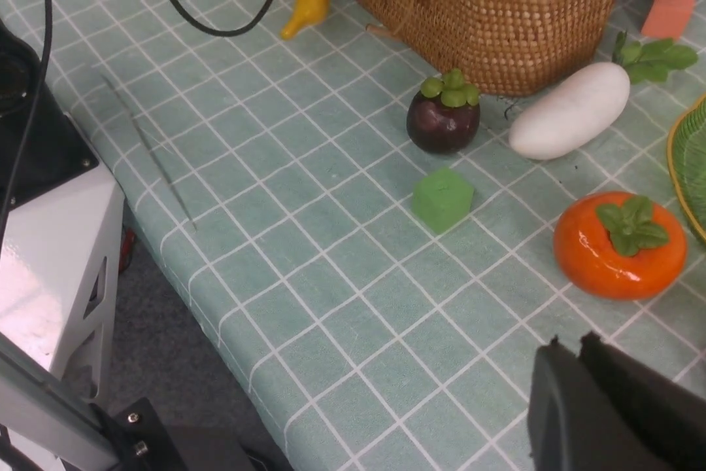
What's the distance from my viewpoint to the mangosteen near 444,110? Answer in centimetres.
Maybe 50.1 cm.

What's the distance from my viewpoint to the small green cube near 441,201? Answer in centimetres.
Maybe 47.1 cm.

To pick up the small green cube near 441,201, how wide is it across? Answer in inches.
The small green cube near 441,201: about 1.9 in.

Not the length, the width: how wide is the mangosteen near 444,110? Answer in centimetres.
Roughly 6.1 cm.

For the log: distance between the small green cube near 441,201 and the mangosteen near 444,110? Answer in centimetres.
8.5 cm

